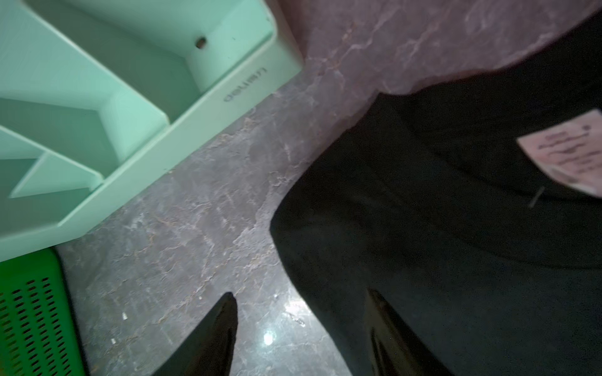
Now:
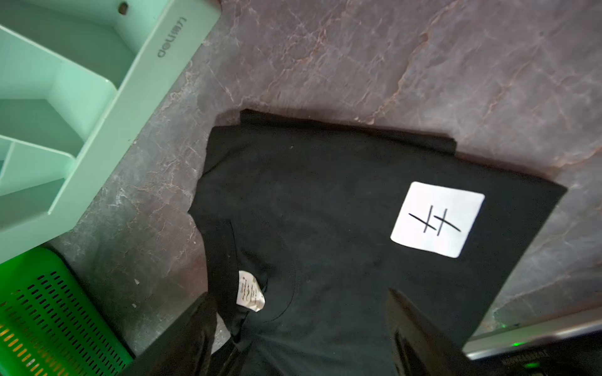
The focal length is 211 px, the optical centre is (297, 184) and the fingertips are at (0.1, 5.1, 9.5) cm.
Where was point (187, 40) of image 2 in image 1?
[259, 89]
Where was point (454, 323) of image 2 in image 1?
out of view
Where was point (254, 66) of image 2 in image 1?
[324, 131]
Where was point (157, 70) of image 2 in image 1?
[218, 111]
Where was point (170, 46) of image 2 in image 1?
[240, 93]
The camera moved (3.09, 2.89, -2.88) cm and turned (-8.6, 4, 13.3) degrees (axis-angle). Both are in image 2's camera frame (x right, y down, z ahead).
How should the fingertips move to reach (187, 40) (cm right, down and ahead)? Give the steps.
Same point in image 1: (259, 89)
Lens distortion: small, but non-square pixels can throw off triangulation
Depth by eye ≈ 15.0 cm
Right of the camera ≈ -7.8 cm
Down from the camera ≈ -9.5 cm
From the fingertips = (right, down, depth) - fingertips = (-7.8, -9.5, 15.0) - (0.1, 5.1, 9.5) = (-7.9, -14.6, 5.5) cm
Would closing now pinch that exact spot? no
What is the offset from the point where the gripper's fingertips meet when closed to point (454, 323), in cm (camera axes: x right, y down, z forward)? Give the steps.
Same point in image 1: out of view, so can't triangulate
Depth by eye ≈ 17.5 cm
Right of the camera ≈ 13.0 cm
Down from the camera ≈ 10.8 cm
From the fingertips = (right, down, depth) - fingertips = (13.0, 10.8, 17.5) - (0.1, 5.1, 9.5) = (12.9, 5.7, 8.0) cm
Would closing now pinch that exact spot? no
